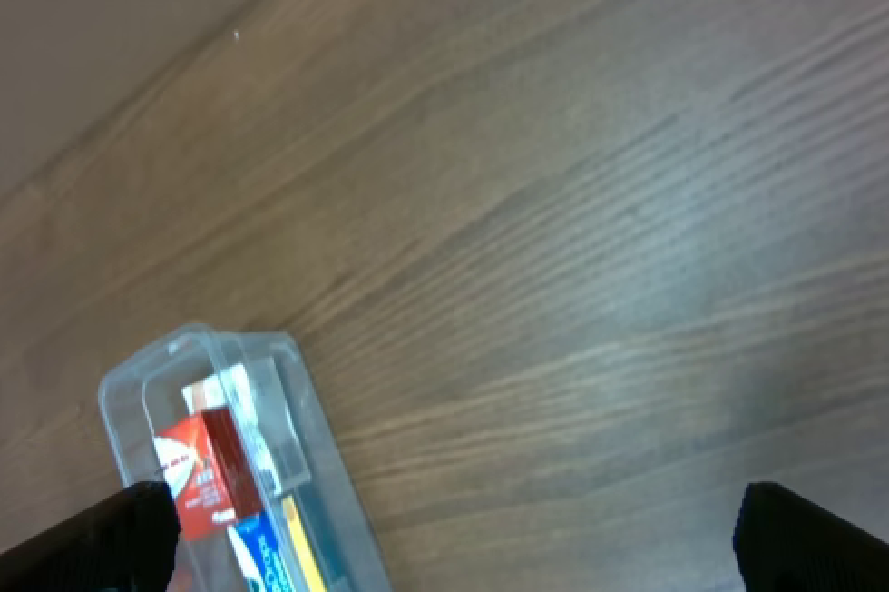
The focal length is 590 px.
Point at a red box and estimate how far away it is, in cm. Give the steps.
Location: (196, 445)
Opposite edges: (188, 417), (225, 526)
Apparent size = √((225 - 188)² + (526 - 417)²) = 115 px
Real size ≈ 8.8 cm
Distance = focal length · real size / apparent size = 590 · 8.8 / 115 = 45.1 cm
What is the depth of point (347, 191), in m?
0.472
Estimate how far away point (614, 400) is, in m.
0.388
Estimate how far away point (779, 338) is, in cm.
34.5
